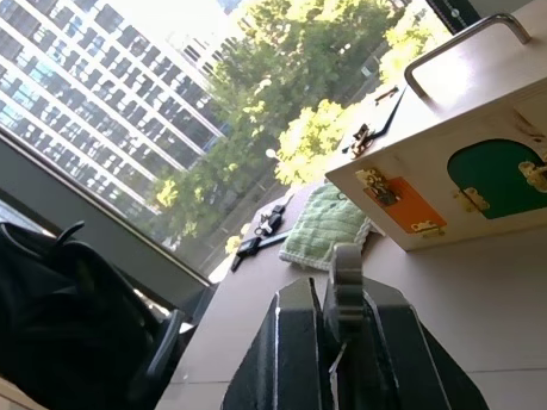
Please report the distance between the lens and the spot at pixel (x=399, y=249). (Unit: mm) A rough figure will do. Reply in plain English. The spot at pixel (x=399, y=249) sits about 480 millimetres away.
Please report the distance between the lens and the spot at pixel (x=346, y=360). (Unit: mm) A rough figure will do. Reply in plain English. The spot at pixel (x=346, y=360) sits about 73 millimetres away.
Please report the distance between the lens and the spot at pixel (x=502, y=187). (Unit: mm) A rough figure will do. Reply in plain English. The spot at pixel (x=502, y=187) sits about 341 millimetres away.
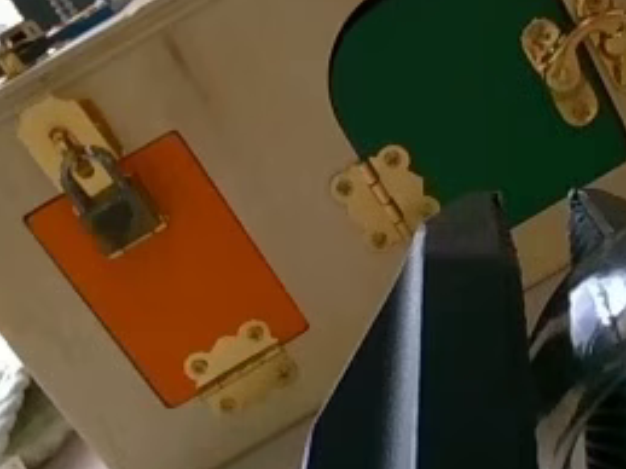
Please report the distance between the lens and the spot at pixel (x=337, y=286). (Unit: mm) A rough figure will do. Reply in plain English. The spot at pixel (x=337, y=286) sits about 272 millimetres away.
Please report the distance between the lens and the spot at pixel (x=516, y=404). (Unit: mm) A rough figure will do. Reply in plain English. The spot at pixel (x=516, y=404) sits about 63 millimetres away.
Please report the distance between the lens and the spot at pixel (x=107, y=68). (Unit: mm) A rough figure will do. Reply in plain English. The spot at pixel (x=107, y=68) sits about 248 millimetres away.
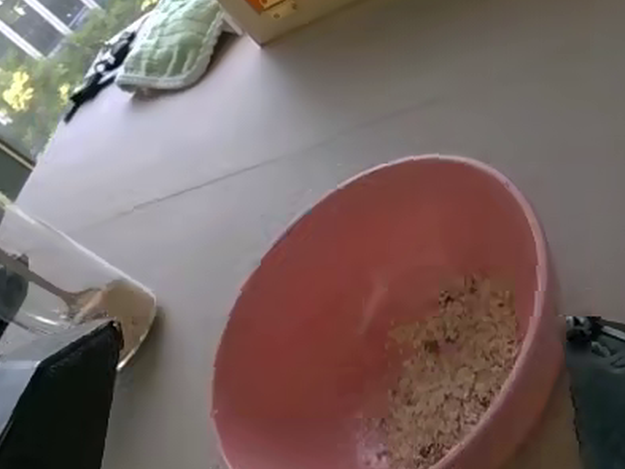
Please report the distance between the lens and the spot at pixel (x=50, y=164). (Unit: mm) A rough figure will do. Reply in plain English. The spot at pixel (x=50, y=164) sits about 786 millimetres away.
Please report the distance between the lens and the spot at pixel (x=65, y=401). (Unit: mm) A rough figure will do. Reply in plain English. The spot at pixel (x=65, y=401) sits about 75 millimetres away.
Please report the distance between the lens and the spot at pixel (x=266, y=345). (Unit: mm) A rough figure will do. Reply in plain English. The spot at pixel (x=266, y=345) sits about 237 millimetres away.
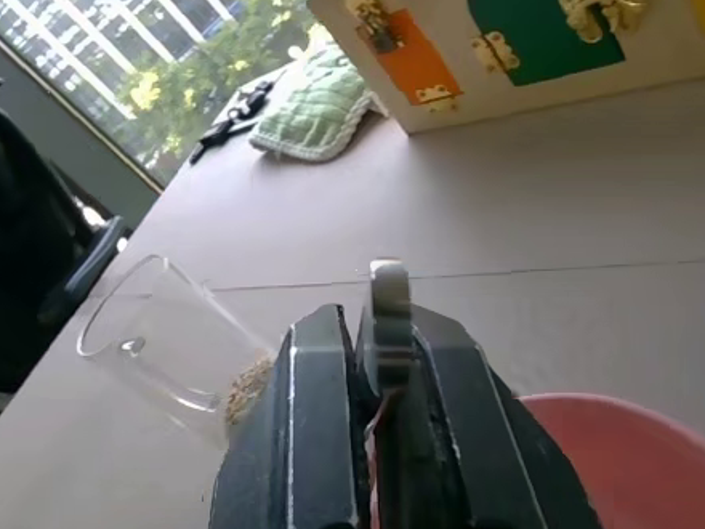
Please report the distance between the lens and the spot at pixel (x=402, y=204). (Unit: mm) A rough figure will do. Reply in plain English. The spot at pixel (x=402, y=204) sits about 435 millimetres away.
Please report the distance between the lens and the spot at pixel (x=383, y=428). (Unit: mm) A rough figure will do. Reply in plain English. The spot at pixel (x=383, y=428) sits about 74 millimetres away.
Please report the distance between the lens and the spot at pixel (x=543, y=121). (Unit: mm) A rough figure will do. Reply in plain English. The spot at pixel (x=543, y=121) sits about 382 millimetres away.
